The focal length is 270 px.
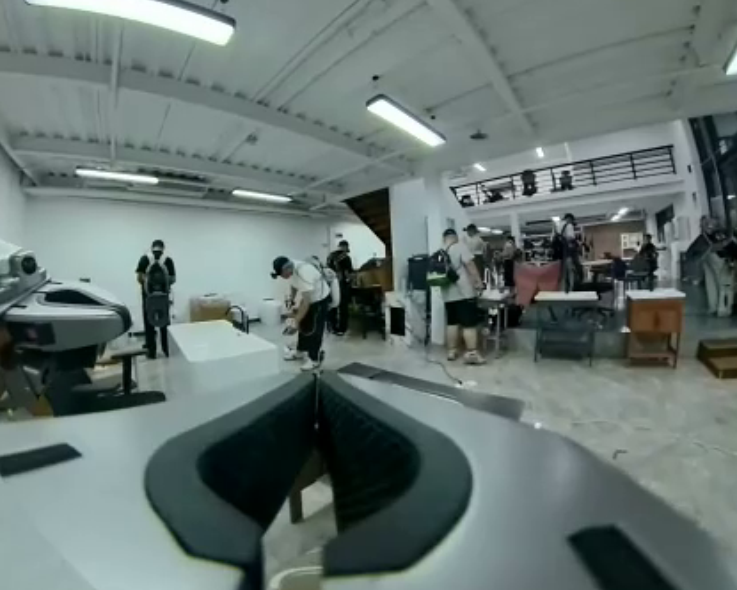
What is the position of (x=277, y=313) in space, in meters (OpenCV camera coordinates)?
(-1.859, 0.427, 5.366)

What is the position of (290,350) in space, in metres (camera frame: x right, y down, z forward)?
(-1.074, 0.811, 3.671)

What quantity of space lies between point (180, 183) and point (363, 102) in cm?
336.5

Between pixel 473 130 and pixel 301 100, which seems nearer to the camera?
pixel 301 100

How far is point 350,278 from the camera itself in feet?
15.123

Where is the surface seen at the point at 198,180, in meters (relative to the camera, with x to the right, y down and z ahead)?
(-2.806, -1.821, 3.540)

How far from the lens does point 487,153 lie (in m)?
3.220

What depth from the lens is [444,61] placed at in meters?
1.651

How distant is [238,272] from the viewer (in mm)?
4786

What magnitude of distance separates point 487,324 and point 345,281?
7.509 feet

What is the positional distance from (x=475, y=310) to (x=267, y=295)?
3.847 metres

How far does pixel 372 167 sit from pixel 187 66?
3.176 m

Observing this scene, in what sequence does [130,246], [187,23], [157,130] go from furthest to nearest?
[130,246]
[157,130]
[187,23]

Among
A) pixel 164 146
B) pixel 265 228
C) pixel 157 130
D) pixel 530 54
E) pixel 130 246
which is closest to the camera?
pixel 530 54

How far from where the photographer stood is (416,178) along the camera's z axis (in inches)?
162.47

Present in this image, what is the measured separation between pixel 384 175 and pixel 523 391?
3.743 m

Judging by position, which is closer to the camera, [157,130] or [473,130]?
[157,130]

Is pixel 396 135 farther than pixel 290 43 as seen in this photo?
Yes

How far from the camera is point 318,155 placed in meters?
3.441

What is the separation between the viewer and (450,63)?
5.479 ft

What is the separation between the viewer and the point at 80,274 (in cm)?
281.4

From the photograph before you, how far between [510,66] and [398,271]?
11.149 ft

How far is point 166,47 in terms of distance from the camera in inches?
39.72
